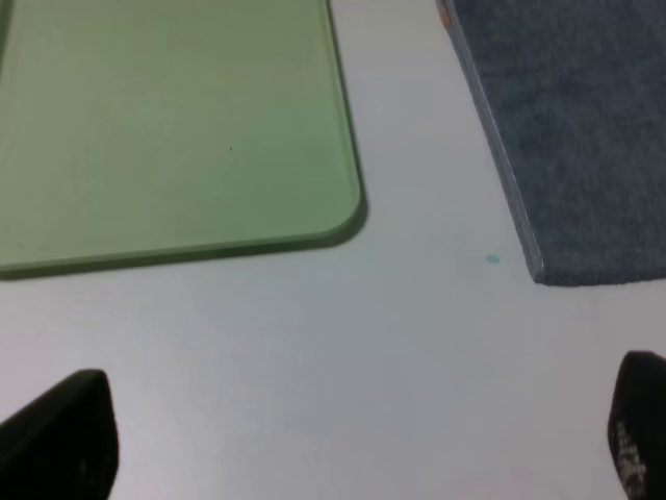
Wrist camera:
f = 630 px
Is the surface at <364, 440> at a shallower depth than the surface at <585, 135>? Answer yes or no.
Yes

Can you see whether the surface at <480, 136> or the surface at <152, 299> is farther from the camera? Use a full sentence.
Out of the surface at <480, 136> and the surface at <152, 299>, the one further from the camera is the surface at <480, 136>.

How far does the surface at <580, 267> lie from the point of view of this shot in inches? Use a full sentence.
The depth of the surface at <580, 267> is 15.8 in.

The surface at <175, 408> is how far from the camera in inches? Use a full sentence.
From the lens, the surface at <175, 408> is about 14.0 in away.

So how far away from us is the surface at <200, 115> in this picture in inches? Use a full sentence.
The distance between the lens and the surface at <200, 115> is 18.5 in.

